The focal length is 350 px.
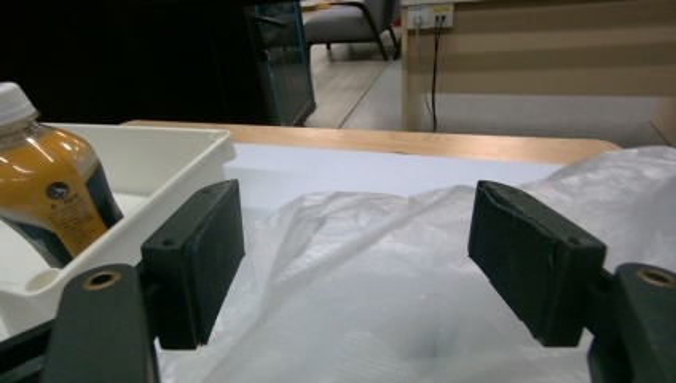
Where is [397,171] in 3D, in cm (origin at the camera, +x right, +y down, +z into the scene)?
(6.5, -2.1, 37.2)

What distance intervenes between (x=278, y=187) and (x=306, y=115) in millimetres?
1820

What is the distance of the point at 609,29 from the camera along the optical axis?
1167 millimetres

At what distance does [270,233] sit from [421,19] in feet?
4.226

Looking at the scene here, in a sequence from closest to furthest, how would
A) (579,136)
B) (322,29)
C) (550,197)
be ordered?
(550,197), (579,136), (322,29)

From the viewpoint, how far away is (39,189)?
0.189 metres

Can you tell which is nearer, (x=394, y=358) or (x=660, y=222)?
(x=394, y=358)

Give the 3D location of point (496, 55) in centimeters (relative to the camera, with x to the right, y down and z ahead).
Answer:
(60.8, -51.8, 131.5)

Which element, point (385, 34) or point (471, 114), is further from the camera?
point (385, 34)

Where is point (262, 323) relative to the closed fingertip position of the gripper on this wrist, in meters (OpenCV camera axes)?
(-0.057, 0.079, 0.111)

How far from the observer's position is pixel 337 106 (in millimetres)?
2380

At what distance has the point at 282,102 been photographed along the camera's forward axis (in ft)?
5.810

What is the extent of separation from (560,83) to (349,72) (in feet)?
6.325

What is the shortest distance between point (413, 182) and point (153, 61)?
142.7 centimetres

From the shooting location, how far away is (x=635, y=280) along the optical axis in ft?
0.202

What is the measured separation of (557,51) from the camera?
125.2 centimetres

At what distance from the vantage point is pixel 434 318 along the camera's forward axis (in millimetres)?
216

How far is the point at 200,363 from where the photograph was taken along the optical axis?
213 mm

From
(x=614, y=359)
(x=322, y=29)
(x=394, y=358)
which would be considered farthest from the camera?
(x=322, y=29)

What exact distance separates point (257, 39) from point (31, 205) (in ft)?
4.647

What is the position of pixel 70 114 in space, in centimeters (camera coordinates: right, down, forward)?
(-95.5, -27.6, 123.3)

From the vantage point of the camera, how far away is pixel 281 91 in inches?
68.08

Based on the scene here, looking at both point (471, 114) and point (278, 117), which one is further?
point (471, 114)

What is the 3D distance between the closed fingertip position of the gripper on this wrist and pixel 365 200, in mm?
206

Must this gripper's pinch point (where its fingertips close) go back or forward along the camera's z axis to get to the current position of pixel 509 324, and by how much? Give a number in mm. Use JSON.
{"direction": "forward", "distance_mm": 97}

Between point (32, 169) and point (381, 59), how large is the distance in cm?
329.6

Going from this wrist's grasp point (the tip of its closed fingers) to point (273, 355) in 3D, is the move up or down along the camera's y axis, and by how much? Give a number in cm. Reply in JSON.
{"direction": "down", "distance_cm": 9.2}
